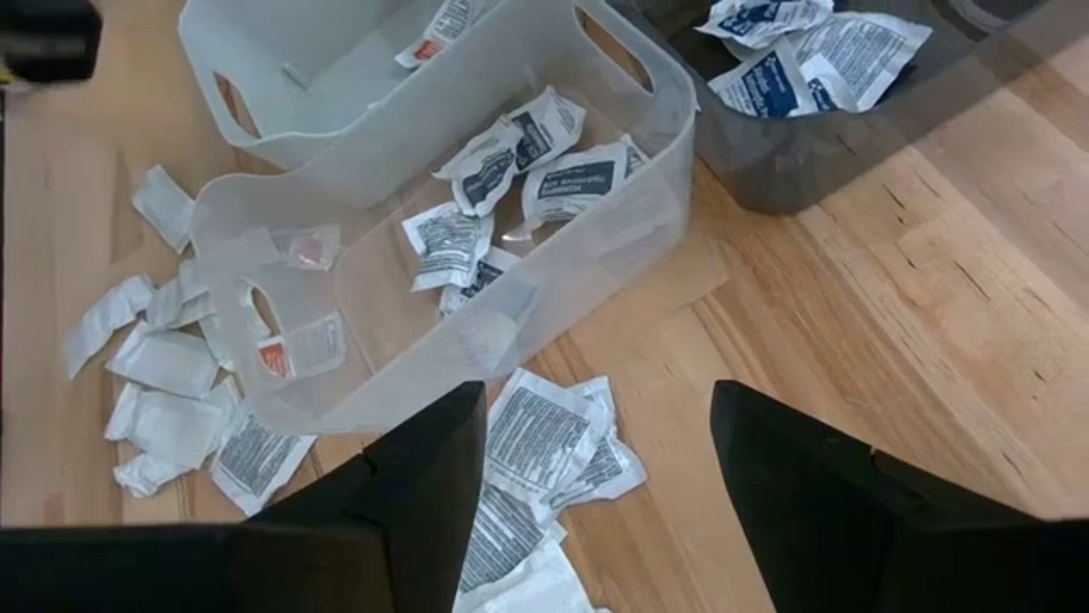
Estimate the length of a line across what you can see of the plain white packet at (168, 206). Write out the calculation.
Physical span ≈ 3.1 cm
Edges: (151, 223), (183, 193)
Apparent span = √((183 - 151)² + (223 - 193)²) = 44 px
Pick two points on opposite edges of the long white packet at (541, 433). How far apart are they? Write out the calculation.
Physical span ≈ 5.0 cm
Edges: (508, 493), (565, 390)
Apparent span = √((565 - 508)² + (493 - 390)²) = 118 px
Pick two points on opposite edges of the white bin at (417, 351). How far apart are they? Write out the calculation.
Physical span ≈ 19.7 cm
Edges: (233, 356), (686, 76)
Apparent span = √((686 - 233)² + (356 - 76)²) = 533 px
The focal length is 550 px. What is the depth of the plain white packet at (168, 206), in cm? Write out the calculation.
Distance from the camera = focal length × physical span / apparent span = 550 × 3.1 / 44 = 38.8 cm
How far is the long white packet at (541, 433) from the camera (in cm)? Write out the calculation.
Distance from the camera = focal length × physical span / apparent span = 550 × 5.0 / 118 = 23.3 cm
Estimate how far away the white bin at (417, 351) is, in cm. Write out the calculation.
Distance from the camera = focal length × physical span / apparent span = 550 × 19.7 / 533 = 20.3 cm
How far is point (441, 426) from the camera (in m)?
0.083
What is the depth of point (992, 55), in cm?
19.7
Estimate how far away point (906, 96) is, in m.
0.188
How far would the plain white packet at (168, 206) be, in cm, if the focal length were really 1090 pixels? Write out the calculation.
Distance from the camera = focal length × physical span / apparent span = 1090 × 3.1 / 44 = 76.8 cm
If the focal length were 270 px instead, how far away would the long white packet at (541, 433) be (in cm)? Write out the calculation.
Distance from the camera = focal length × physical span / apparent span = 270 × 5.0 / 118 = 11.4 cm
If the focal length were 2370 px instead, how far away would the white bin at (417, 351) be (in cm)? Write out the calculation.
Distance from the camera = focal length × physical span / apparent span = 2370 × 19.7 / 533 = 87.6 cm
